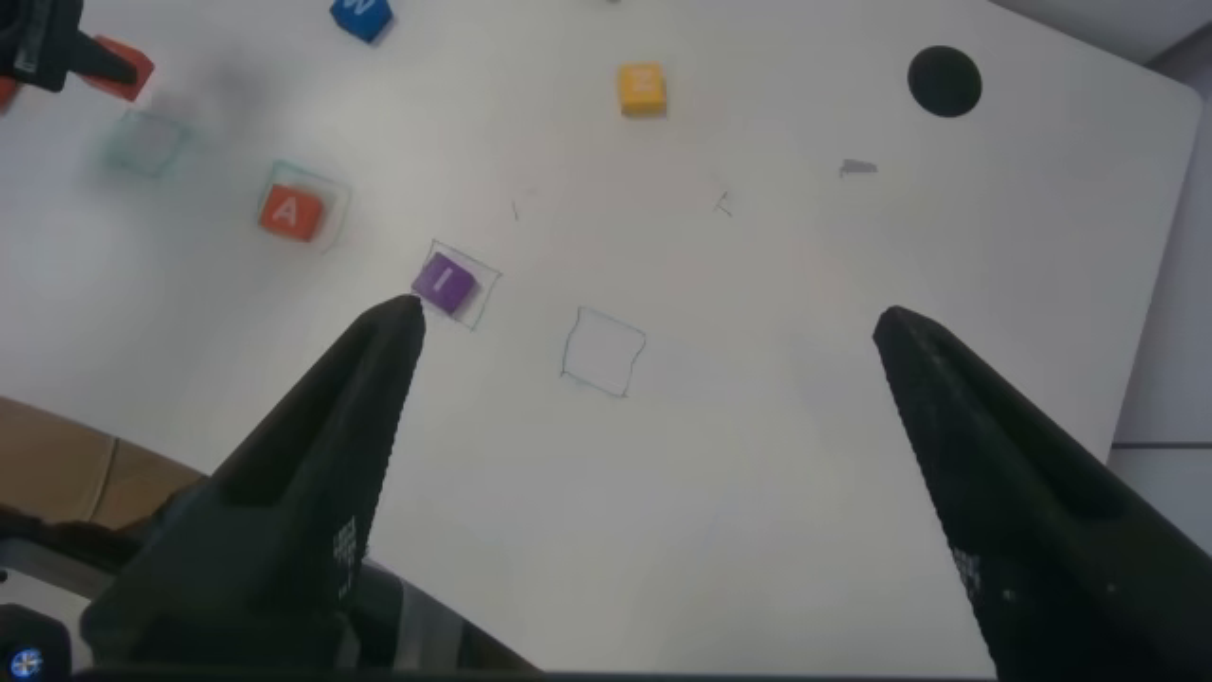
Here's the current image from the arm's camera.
Query: From where this photo was taken, how far away is the square at [444, 283]? Measure in centimeters.
Result: 40.4
Query: The block at [292, 209] width? Measure in centimeters.
Result: 3.7
